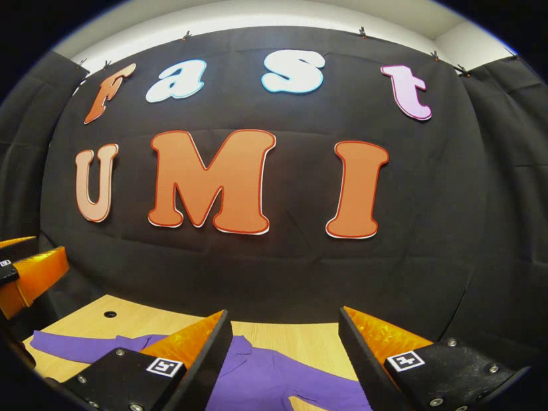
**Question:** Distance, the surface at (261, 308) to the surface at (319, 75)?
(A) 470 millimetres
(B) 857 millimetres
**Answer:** B

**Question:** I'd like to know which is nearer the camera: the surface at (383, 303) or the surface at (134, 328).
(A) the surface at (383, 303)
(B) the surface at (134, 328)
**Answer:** B

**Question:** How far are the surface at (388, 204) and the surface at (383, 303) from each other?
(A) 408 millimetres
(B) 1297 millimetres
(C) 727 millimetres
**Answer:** A

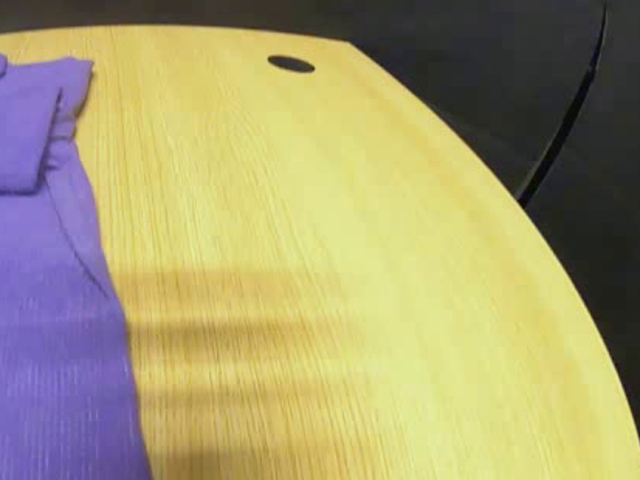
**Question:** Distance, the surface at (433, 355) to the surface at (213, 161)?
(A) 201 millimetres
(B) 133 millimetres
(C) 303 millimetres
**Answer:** A

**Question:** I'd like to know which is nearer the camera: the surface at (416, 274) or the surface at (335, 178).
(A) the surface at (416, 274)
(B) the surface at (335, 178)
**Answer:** A

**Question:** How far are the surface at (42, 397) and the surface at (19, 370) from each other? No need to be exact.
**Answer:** 19 millimetres

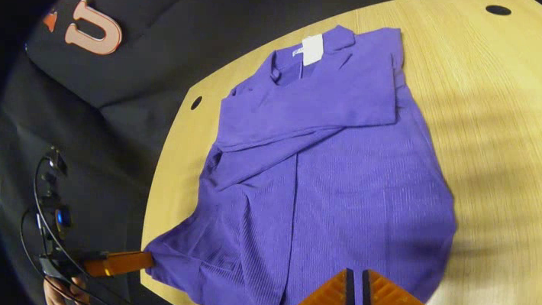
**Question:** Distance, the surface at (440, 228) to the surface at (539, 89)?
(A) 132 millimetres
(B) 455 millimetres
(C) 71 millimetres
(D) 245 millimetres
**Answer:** D

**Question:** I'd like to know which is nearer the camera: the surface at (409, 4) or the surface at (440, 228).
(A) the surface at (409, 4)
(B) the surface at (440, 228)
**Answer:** B

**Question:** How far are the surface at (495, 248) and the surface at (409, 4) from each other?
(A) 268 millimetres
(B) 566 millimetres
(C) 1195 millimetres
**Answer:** B

